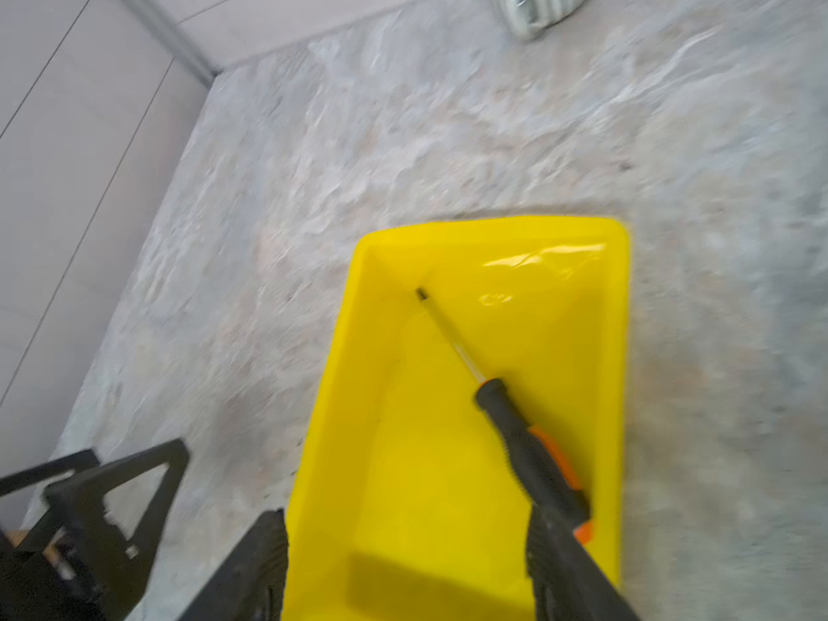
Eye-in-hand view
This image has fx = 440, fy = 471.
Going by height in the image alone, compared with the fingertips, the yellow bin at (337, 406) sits higher.
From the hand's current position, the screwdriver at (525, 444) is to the right.
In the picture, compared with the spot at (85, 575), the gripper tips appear higher.
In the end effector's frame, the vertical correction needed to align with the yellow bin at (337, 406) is 0.124 m down.
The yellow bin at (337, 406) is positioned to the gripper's left.
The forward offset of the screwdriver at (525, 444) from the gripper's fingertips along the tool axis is 0.132 m.
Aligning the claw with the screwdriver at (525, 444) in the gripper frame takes 0.066 m to the right and 0.123 m down.
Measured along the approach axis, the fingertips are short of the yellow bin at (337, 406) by 0.163 m.
